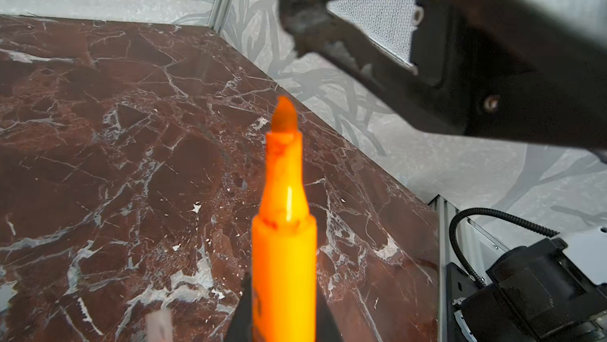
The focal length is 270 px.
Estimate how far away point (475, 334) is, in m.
0.334
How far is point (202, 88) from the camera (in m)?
0.493
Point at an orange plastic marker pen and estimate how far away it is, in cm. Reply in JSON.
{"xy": [282, 198], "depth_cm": 5.7}
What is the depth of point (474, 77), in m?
0.100
